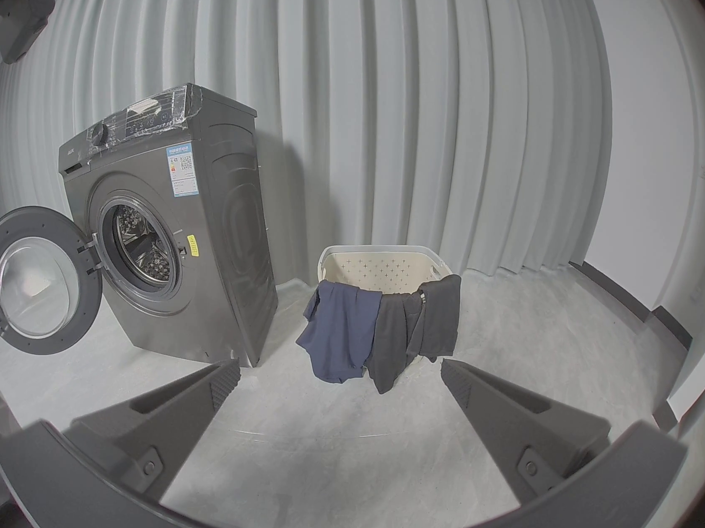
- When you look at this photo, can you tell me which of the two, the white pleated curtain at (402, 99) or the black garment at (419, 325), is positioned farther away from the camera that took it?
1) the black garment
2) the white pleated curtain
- 2
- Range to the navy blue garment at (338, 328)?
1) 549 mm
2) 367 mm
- 1
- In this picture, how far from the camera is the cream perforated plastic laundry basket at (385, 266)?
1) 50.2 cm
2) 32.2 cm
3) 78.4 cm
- 3
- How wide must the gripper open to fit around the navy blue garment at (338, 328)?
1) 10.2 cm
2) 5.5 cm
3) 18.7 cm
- 3
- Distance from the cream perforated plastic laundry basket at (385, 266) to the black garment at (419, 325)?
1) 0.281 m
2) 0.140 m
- 1
